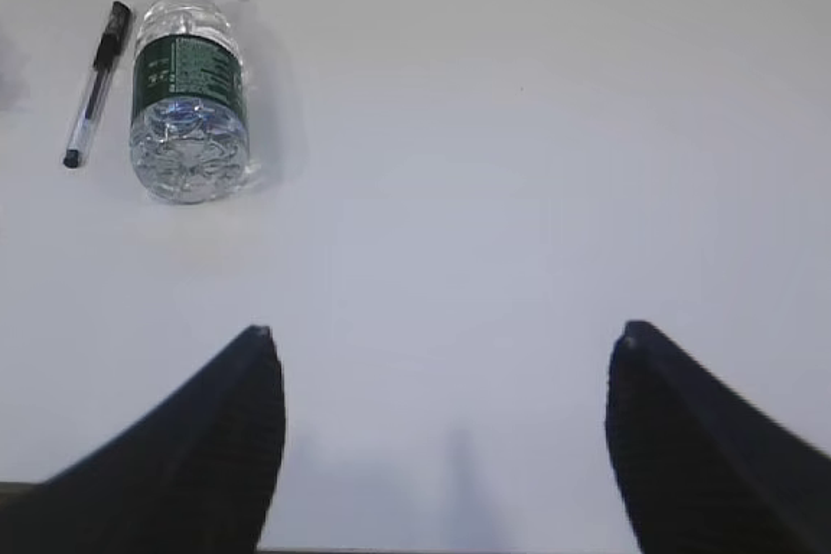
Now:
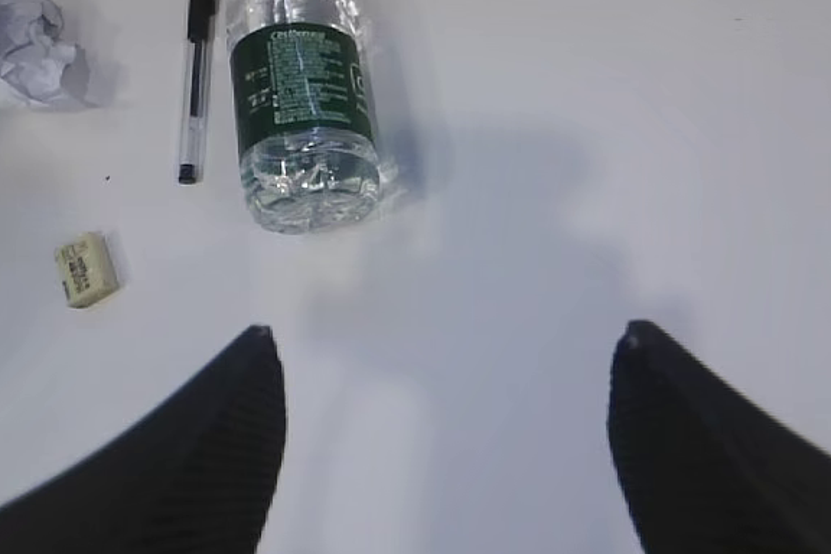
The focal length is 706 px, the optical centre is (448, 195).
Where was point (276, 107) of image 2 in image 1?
[172, 82]
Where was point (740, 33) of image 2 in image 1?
[520, 94]
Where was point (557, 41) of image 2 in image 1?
[394, 90]
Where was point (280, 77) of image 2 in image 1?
[179, 64]
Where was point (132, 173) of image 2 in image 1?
[19, 159]
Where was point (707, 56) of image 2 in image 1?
[498, 106]
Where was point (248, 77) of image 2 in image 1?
[152, 64]
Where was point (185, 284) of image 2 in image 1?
[53, 241]
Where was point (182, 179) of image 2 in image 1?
[67, 162]
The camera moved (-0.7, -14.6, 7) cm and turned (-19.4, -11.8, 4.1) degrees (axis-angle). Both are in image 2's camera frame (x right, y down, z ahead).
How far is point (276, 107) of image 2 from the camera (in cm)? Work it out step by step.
Match in image 1: (172, 82)
Lens distortion: small
With the camera's turn undone = (172, 82) rotated by (19.4, 11.8, -4.1) degrees = (293, -155)
Disparity in y = -155 − 107 = -262 px
Pixels from centre = -155 − 195 = -350 px
Depth = (focal length × move down − pixels from centre × move ahead) ÷ disparity = (706 × (-14.6) − (-350) × 7) ÷ (-262) = (-10307.6 − (-2450)) ÷ (-262) = -7857.6 ÷ (-262) = 30.0 cm
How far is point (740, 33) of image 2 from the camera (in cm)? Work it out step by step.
Match in image 1: (520, 94)
Lens distortion: small
With the camera's turn undone = (520, 94) rotated by (19.4, 11.8, -4.1) degrees = (674, -197)
Disparity in y = -197 − 33 = -230 px
Pixels from centre = -197 − 195 = -392 px
Depth = (focal length × move down − pixels from centre × move ahead) ÷ disparity = (706 × (-14.6) − (-392) × 7) ÷ (-230) = (-10307.6 − (-2744)) ÷ (-230) = -7563.6 ÷ (-230) = 32.9 cm
